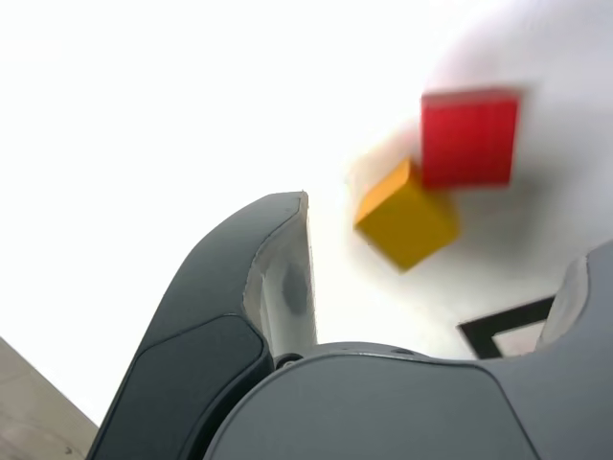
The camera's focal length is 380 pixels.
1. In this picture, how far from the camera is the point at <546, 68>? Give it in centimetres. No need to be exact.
18 centimetres.
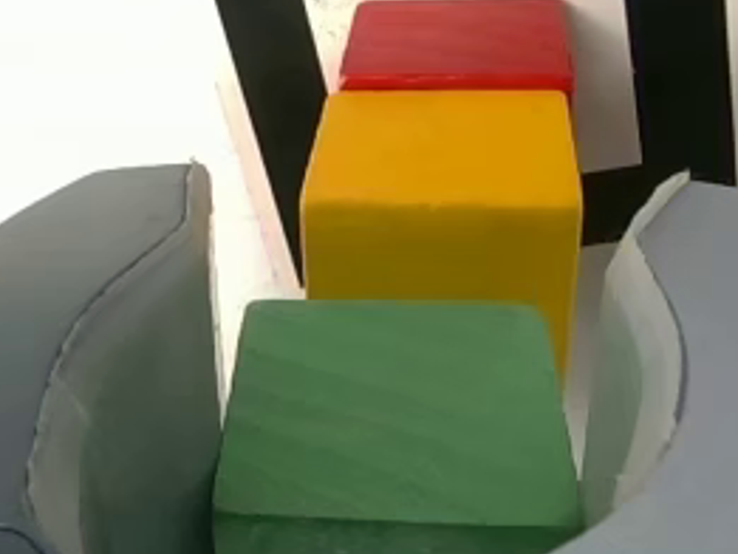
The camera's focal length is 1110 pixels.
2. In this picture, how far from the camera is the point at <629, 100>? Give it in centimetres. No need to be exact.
24 centimetres.
